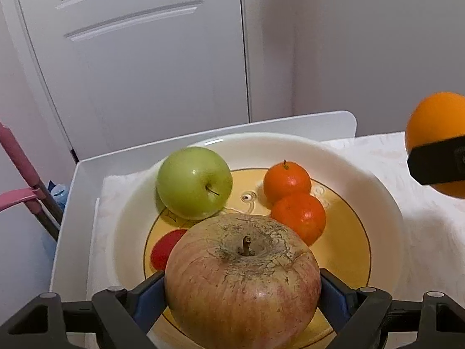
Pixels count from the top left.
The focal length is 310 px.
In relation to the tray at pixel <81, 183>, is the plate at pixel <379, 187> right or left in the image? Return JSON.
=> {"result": "right"}
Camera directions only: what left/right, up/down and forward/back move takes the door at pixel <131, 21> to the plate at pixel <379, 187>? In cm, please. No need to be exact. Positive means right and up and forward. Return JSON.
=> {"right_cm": 48, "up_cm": -60, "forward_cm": -64}
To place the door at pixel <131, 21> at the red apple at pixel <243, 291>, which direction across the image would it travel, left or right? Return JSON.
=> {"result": "right"}
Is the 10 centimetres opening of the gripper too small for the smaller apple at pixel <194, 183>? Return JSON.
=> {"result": false}
